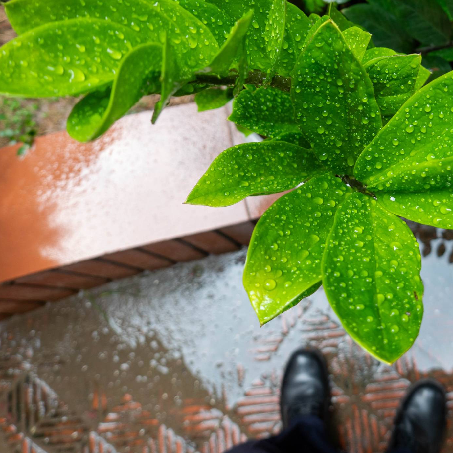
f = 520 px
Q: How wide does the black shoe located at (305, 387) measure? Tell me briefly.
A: 10.7 centimetres or so.
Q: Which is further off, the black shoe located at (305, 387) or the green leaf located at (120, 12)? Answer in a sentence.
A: The black shoe is further away.
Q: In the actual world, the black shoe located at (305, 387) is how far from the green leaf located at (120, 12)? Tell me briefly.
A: Looks like 102.4 centimetres.
